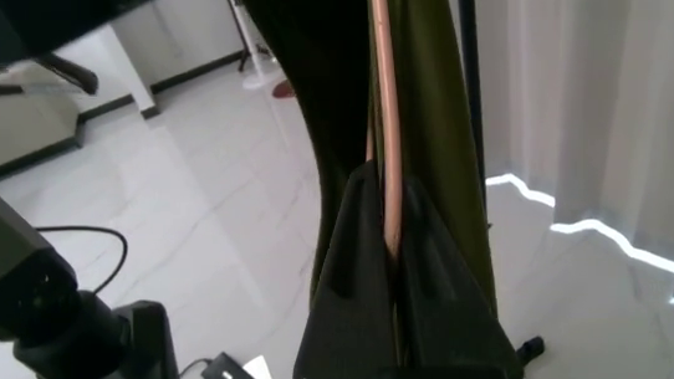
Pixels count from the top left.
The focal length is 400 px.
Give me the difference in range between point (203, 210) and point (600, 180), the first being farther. 0.91m
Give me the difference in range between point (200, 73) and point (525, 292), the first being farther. 2.91m
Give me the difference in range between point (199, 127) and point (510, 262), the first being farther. 1.75m
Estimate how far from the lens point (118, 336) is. 0.45m
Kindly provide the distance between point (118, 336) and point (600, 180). 1.39m
